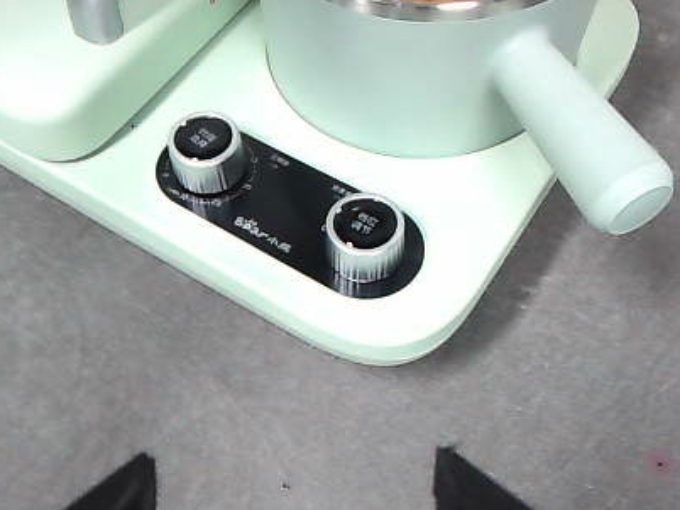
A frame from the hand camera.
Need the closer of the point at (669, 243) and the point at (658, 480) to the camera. The point at (658, 480)
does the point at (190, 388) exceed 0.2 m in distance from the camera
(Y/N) Y
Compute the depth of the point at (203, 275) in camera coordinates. 0.345 m
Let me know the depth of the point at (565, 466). 0.337 m
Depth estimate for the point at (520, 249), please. 0.400 m
